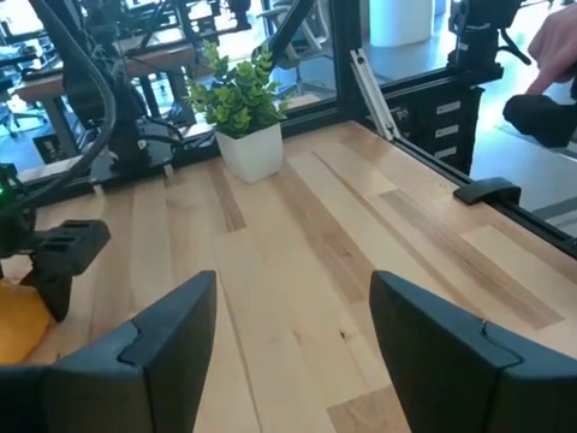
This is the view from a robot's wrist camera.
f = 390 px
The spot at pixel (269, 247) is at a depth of 39 centimetres.
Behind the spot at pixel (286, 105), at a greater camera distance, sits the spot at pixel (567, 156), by 149 centimetres.
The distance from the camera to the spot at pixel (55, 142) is 216 centimetres.
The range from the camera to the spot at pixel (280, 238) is 40 centimetres.
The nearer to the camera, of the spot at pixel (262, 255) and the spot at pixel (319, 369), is the spot at pixel (319, 369).
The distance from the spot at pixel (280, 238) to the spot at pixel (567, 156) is 211 centimetres.
